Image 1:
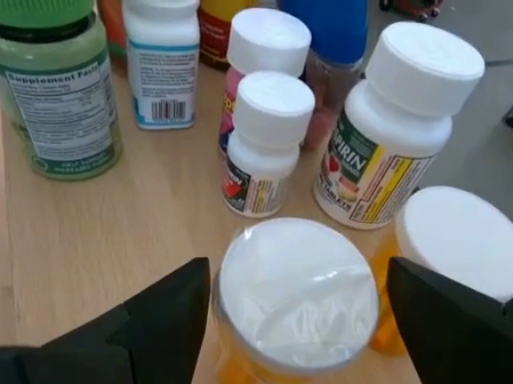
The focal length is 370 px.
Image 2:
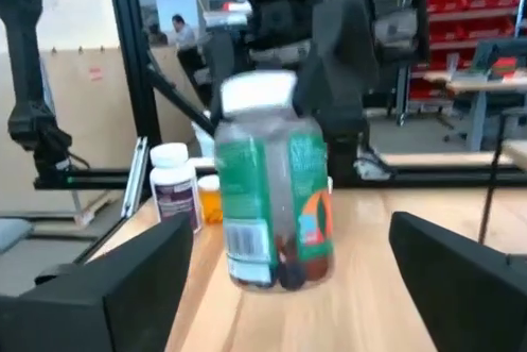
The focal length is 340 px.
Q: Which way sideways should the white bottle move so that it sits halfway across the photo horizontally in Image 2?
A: right
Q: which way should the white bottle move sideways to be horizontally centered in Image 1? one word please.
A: right
